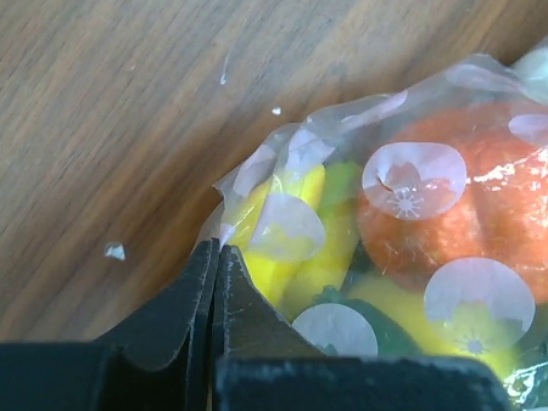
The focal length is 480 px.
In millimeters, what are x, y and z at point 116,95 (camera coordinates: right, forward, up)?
(-61, 177, 42)

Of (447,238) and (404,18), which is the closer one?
(447,238)

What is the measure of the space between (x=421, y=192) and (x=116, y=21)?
0.125 meters

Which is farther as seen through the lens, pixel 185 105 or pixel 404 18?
pixel 404 18

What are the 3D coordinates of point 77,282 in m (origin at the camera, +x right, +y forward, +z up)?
(-0.079, 0.188, -0.031)

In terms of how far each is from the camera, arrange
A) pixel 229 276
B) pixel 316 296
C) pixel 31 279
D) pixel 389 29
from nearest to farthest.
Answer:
pixel 229 276 < pixel 316 296 < pixel 31 279 < pixel 389 29

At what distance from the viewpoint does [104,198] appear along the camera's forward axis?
0.184m

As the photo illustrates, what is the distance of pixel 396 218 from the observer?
133 mm

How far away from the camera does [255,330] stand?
86mm

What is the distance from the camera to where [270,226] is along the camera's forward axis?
14.5 cm

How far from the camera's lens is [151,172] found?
187mm

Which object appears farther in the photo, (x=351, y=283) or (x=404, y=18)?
(x=404, y=18)

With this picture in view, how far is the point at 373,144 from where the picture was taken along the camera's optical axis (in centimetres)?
14.4

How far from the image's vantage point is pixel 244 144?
0.196 metres

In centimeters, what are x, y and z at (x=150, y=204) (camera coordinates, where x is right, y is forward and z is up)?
(-5.0, 19.0, 0.0)

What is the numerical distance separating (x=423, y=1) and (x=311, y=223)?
0.127 metres

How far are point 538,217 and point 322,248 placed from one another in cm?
5.7

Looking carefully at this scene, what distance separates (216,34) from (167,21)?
2.0 cm

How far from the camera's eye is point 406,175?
0.443ft

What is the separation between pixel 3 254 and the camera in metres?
0.177

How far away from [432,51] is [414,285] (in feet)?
0.420

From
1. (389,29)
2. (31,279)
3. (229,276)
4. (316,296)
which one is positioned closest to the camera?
(229,276)

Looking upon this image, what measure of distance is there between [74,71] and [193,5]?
0.170 ft
